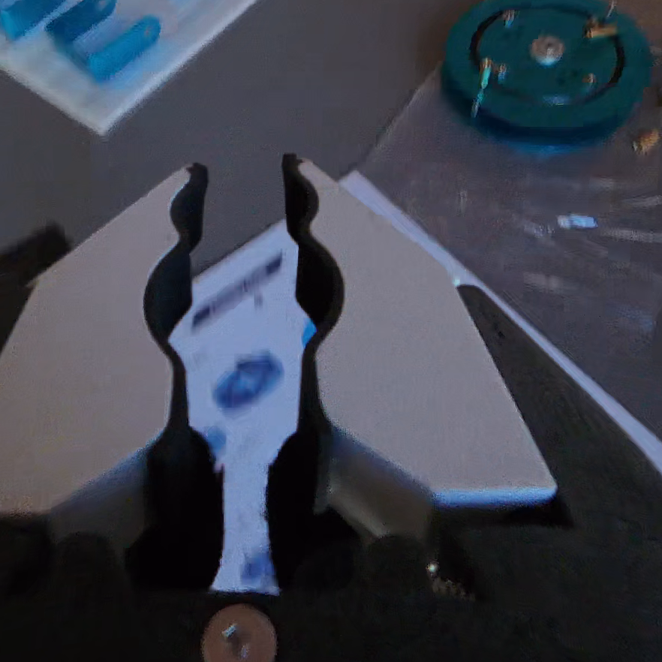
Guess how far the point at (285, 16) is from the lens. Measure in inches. 16.6 in.
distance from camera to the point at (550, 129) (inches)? Looks like 14.0 in.
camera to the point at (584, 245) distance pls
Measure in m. I'd estimate 0.350 m.
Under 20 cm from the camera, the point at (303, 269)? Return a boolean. True
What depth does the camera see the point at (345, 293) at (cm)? It's 9.5 cm away.
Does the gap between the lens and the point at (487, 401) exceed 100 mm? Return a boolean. False
